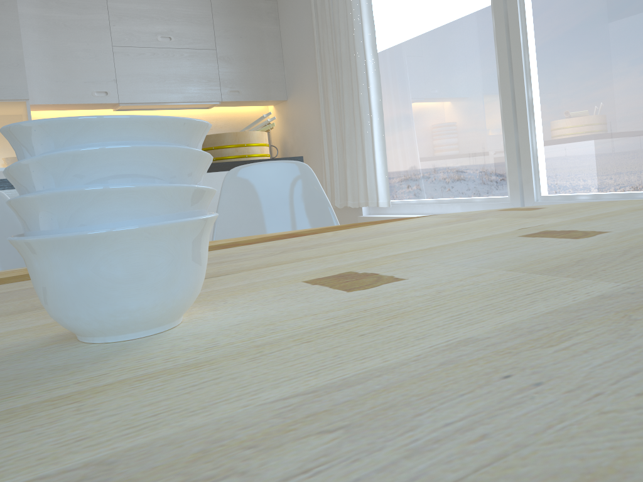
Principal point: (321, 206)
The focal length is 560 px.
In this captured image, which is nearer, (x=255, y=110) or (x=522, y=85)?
(x=522, y=85)

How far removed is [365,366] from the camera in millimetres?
291

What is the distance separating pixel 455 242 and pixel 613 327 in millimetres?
422

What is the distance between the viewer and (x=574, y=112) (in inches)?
103

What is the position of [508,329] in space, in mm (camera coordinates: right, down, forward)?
(111, 73, 330)

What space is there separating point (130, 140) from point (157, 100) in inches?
161

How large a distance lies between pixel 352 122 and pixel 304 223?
230 centimetres

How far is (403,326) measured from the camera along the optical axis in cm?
36

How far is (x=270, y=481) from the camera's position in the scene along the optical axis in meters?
0.19

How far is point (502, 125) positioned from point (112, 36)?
2.85 m

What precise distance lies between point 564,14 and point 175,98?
2836 millimetres

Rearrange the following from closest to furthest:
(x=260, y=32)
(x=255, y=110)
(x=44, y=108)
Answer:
(x=44, y=108), (x=260, y=32), (x=255, y=110)

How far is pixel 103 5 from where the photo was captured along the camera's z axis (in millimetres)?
4044

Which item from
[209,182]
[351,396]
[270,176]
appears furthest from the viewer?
[209,182]

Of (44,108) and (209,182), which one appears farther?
(44,108)

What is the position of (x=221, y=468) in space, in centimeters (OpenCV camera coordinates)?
(-4, 9, 20)

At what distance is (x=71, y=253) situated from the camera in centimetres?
36

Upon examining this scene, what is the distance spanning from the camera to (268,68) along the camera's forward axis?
4.72 m

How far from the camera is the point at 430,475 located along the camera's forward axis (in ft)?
0.59

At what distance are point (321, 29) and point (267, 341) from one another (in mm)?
4011

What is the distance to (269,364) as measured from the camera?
0.31 meters

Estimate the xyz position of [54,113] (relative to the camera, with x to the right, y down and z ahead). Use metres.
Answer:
(-2.03, -0.70, 4.23)

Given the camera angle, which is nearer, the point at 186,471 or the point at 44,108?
the point at 186,471
